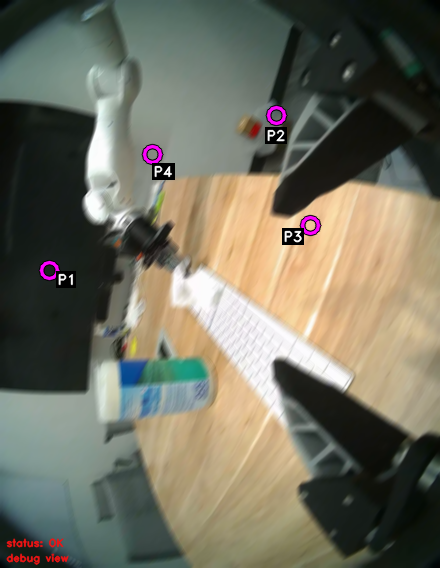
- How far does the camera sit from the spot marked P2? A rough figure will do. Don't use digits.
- one hundred twenty-eight centimetres
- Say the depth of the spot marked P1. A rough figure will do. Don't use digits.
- one hundred four centimetres
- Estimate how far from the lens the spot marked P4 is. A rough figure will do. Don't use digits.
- one hundred nineteen centimetres
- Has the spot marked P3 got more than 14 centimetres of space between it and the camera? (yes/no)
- yes
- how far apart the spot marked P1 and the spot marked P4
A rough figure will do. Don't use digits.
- eighty-seven centimetres
